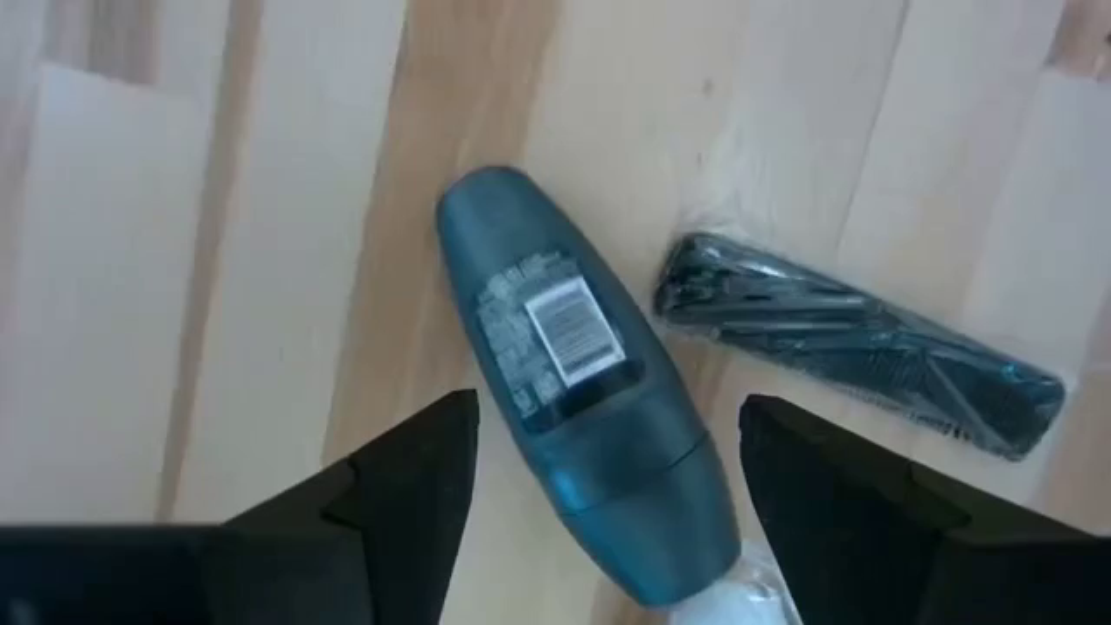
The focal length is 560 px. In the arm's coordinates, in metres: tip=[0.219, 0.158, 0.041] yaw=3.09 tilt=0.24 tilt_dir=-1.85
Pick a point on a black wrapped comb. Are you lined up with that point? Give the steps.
Black wrapped comb: pixel (860, 344)
Spot straight below the gripper: (596, 386)
Gap right in the image ≈ 0.081 m
Gap up in the image ≈ 0.003 m
Image right, in the arm's axes = (cos(yaw), sin(yaw)) = (cos(3.09), sin(3.09)) = (-0.999, 0.052)
Image up, in the arm's axes = (-sin(yaw), cos(yaw)) = (-0.052, -0.999)
Move = gap right × image right + gap up × image up = 0.081 × (-0.999, 0.052) + 0.003 × (-0.052, -0.999) = (-0.081, 0.001) m
New position = tip + move = (0.219, 0.158) + (-0.081, 0.001) = (0.138, 0.159) m
Length of the move = √((-0.081)² + 0.001²) = 0.081 m
Lined up (within 0.02 m)? 0.081 ≥ 0.02, so no
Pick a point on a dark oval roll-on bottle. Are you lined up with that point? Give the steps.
Dark oval roll-on bottle: pixel (573, 455)
Spot straight below the gripper: (596, 386)
Gap right in the image ≈ -0.006 m
Gap up in the image ≈ -0.015 m
Image right, in the arm's axes = (cos(yaw), sin(yaw)) = (cos(3.09), sin(3.09)) = (-0.999, 0.052)
Image up, in the arm's axes = (-sin(yaw), cos(yaw)) = (-0.052, -0.999)
Move = gap right × image right + gap up × image up = -0.006 × (-0.999, 0.052) + (-0.015) × (-0.052, -0.999) = (0.007, 0.015) m
New position = tip + move = (0.219, 0.158) + (0.007, 0.015) = (0.226, 0.173) m
Length of the move = √(0.007² + 0.015²) = 0.017 m
Lined up (within 0.02 m)? 0.017 < 0.02, so yes
